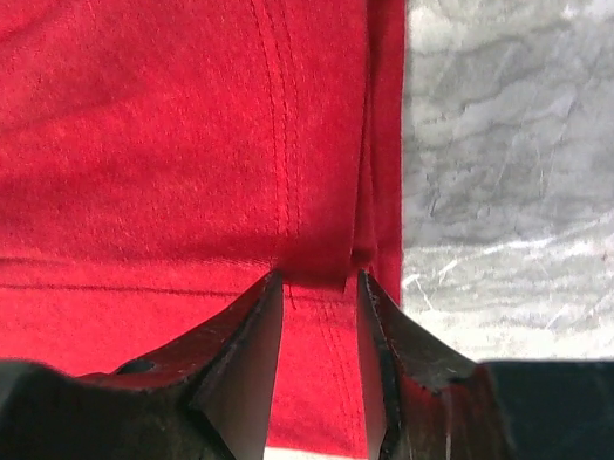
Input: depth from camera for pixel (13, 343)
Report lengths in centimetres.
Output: 22.6 cm.
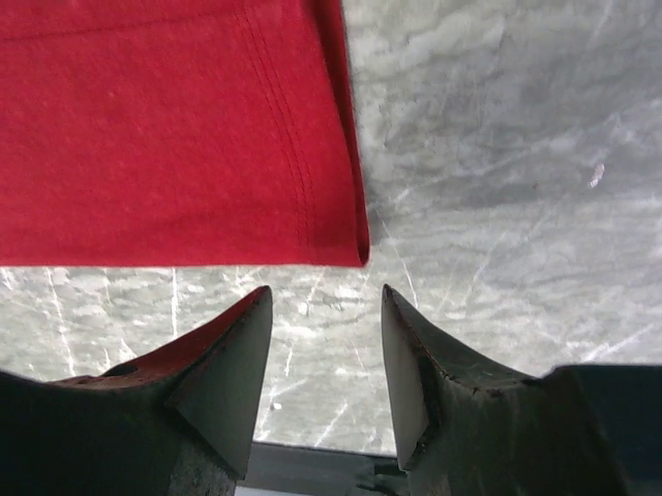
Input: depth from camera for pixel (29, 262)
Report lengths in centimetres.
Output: 22.6 cm.
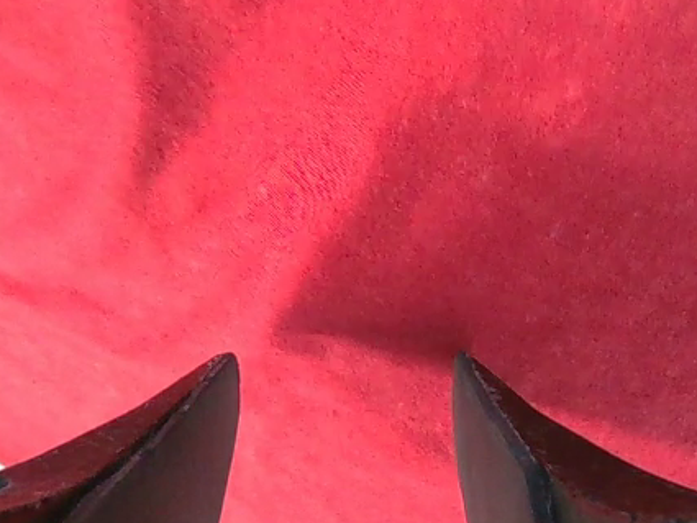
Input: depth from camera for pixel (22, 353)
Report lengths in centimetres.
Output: 22.8 cm.
